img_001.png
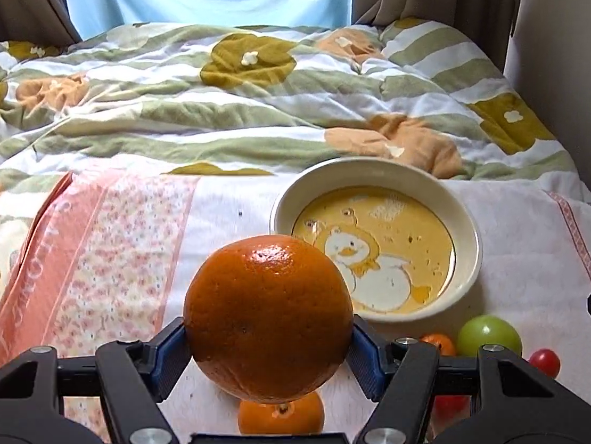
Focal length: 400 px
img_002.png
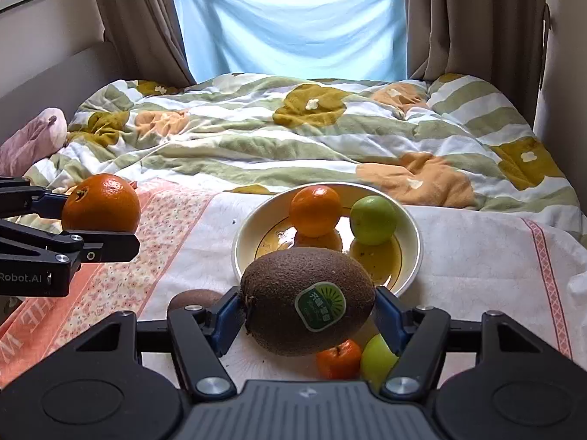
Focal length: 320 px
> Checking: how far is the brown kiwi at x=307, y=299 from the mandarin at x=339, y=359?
154 millimetres.
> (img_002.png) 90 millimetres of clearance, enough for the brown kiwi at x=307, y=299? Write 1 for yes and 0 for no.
1
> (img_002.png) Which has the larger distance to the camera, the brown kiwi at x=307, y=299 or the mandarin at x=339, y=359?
The mandarin.
